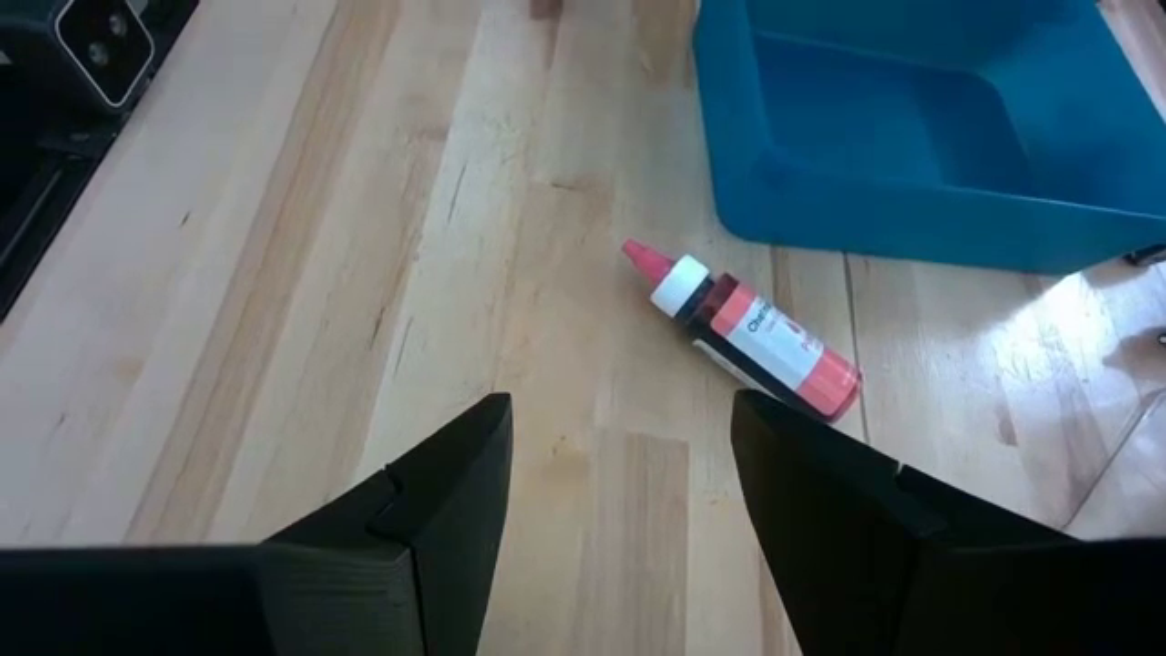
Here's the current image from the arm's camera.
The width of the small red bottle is 3.3 centimetres.
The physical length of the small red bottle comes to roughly 11.8 centimetres.
